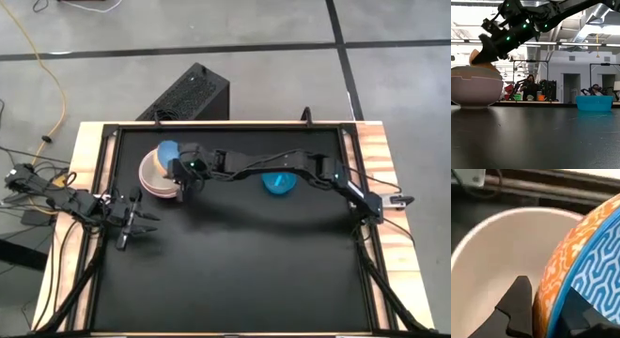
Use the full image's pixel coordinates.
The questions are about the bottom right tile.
Estimate the camera's range to the spot at pixel column 564, row 274.
8 cm
camera to the spot at pixel column 489, row 279 distance pls
20 cm
I'd like the distance from the camera to the spot at pixel column 542, row 186.
37 cm
The spot at pixel column 522, row 328 vs the spot at pixel column 609, row 301: is the first one nearer the camera? Answer yes or no.
Yes
Q: distance between the spot at pixel column 609, row 301 and the spot at pixel column 542, row 186?
27 cm
What's the z-distance of the spot at pixel column 619, row 277 from the camera?
14 cm
what is distance of the spot at pixel column 570, row 270 to the camera
8 cm
